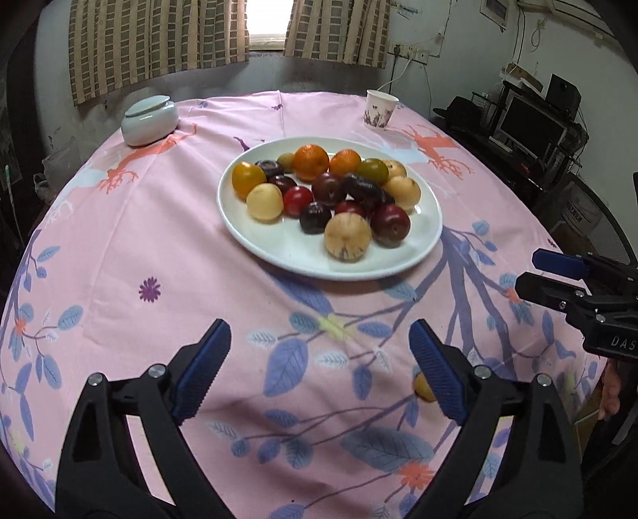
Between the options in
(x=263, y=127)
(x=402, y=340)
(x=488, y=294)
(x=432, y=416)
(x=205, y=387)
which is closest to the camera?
(x=205, y=387)

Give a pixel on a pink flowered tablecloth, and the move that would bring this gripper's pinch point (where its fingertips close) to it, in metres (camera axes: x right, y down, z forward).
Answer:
(160,248), offset (-0.166, -0.040, 0.089)

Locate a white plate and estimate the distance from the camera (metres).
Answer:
[279,244], 0.232 metres

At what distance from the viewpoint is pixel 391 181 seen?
0.867ft

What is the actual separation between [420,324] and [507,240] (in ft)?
0.98

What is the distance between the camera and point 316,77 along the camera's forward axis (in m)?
0.95

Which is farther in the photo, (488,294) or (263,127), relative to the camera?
(263,127)

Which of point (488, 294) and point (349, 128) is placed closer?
point (488, 294)

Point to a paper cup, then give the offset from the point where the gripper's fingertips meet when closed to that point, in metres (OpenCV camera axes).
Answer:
[379, 109], offset (0.128, -0.339, 0.312)

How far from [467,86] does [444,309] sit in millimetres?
1564

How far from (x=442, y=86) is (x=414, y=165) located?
1.20 meters

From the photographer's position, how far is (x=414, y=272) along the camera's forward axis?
0.23 m

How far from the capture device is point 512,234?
29.1 centimetres

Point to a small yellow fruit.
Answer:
[425,386]

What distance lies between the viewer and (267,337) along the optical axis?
0.581 ft

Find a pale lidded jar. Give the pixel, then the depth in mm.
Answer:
(150,120), 350 mm

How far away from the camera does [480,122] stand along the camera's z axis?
103.1 centimetres

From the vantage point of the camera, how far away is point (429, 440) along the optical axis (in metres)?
0.13

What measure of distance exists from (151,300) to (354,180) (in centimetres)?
22.1

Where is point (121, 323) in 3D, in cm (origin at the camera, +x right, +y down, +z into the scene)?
(-17.6, 6.3, 15.9)

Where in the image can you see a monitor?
(530, 124)

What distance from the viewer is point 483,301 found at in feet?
0.71

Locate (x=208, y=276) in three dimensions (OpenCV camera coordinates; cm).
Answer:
(-10.1, 2.1, 20.7)
